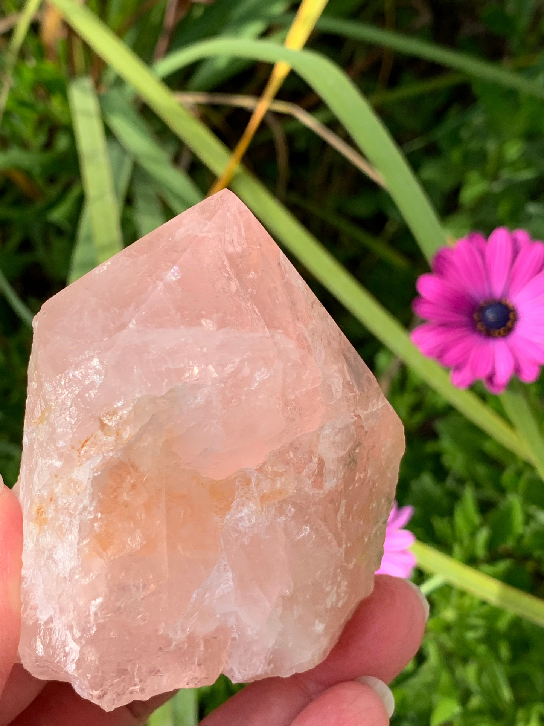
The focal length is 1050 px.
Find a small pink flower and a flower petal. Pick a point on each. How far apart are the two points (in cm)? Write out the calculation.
Small pink flower: at (397, 544), depth ~ 36.3 cm
Flower petal: at (498, 260), depth ~ 35.0 cm
Difference across the image ~ 10.2 cm
Depth difference = 36.3 - 35.0 = 1.3 cm
Distance = sqrt(difference across the image**2 + depth difference**2) = sqrt(10.2**2 + 1.3**2) = 10.3 cm
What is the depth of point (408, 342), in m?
0.367
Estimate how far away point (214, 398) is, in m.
0.282
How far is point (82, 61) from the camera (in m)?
0.451
